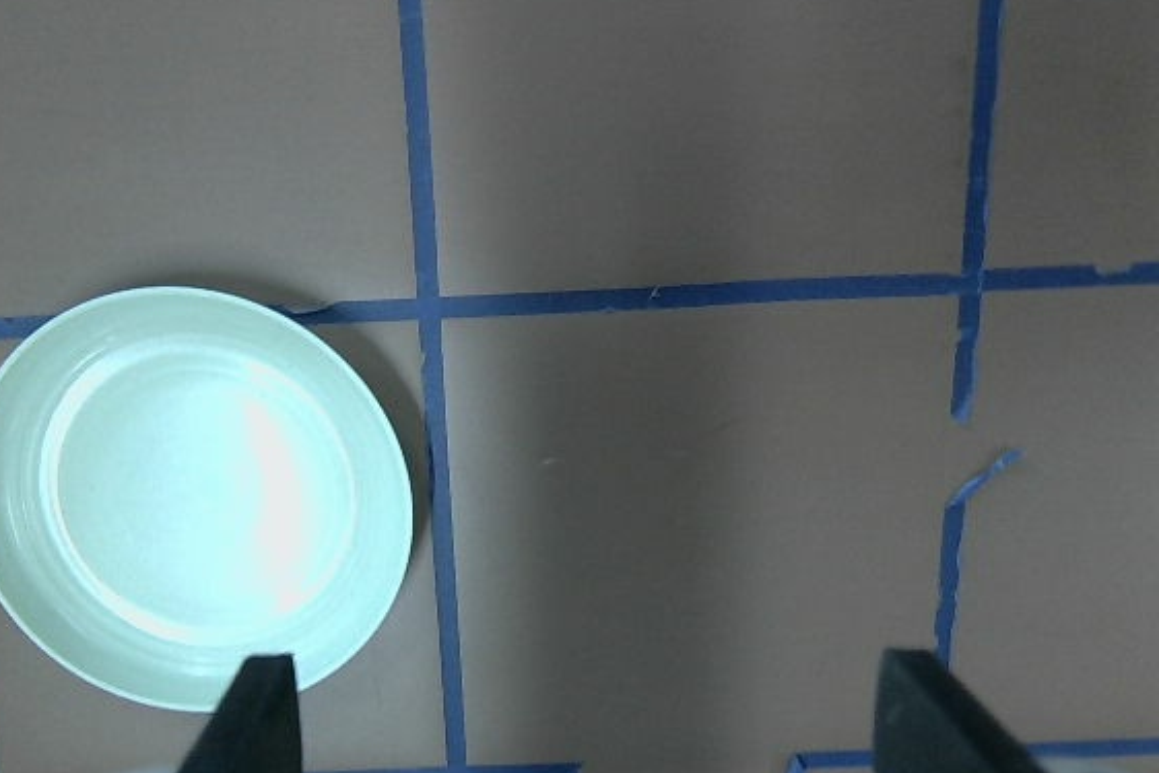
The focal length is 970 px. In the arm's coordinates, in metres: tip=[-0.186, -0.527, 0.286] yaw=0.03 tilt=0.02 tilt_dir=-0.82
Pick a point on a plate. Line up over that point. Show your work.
Plate: pixel (190, 497)
Spot straight below the gripper: (547, 393)
Gap right in the picture ~ -0.164 m
Gap up in the picture ~ -0.045 m
Picture right, in the arm's axes = (cos(yaw), sin(yaw)) = (cos(0.03), sin(0.03)) = (1.000, 0.030)
Picture up, in the arm's axes = (-sin(yaw), cos(yaw)) = (-0.030, 1.000)
Move = gap right * picture right + gap up * picture up = -0.164 * (1.000, 0.030) + (-0.045) * (-0.030, 1.000) = (-0.163, -0.050) m
Target = tip + move = (-0.186, -0.527) + (-0.163, -0.050) = (-0.349, -0.577) m
Distance to move = sqrt((-0.163)**2 + (-0.050)**2) = 0.170 m
Lined up to begin with (within 0.02 m)? 0.170 >= 0.02, so no
